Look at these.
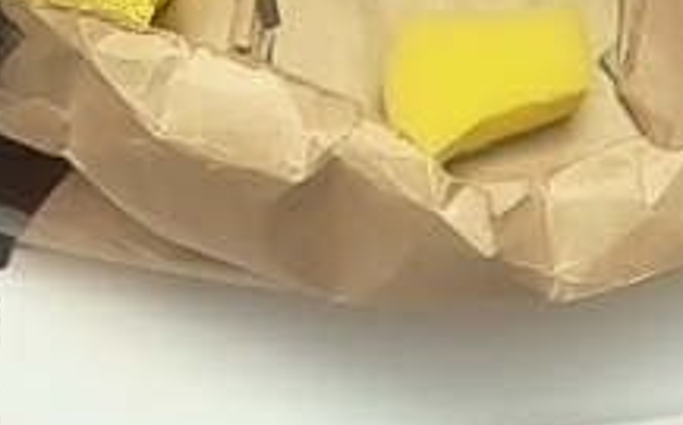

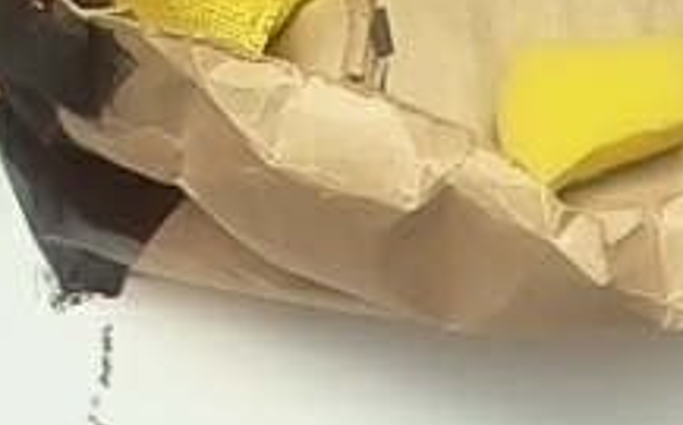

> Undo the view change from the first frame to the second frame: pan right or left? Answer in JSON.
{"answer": "right"}
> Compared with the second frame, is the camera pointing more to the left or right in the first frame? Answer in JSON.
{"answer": "right"}
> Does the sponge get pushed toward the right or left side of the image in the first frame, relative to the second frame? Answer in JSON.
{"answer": "left"}
